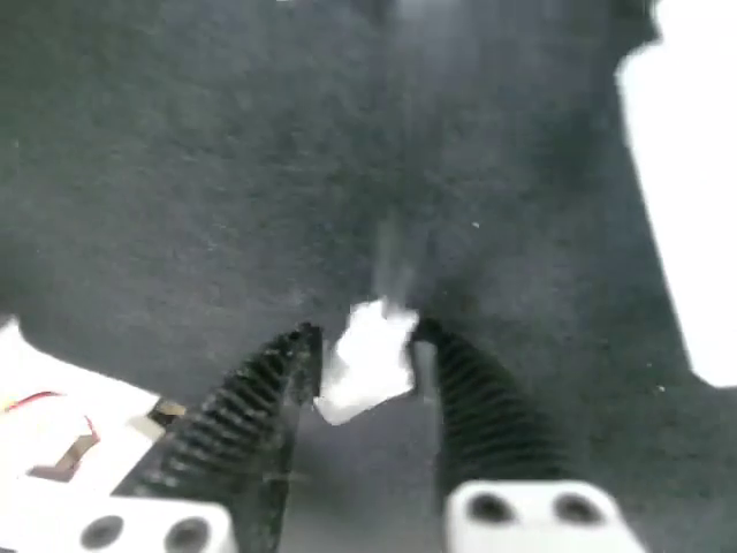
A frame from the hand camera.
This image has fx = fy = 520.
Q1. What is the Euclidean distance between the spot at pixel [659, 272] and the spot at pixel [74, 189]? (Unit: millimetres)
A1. 145

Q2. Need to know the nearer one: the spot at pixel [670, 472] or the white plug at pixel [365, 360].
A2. white plug at pixel [365, 360]

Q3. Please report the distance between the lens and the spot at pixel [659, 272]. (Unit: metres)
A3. 0.114

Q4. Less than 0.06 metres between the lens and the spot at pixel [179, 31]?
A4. no

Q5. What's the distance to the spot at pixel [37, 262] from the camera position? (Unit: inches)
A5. 6.4

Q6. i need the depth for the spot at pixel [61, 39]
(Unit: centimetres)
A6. 11.5

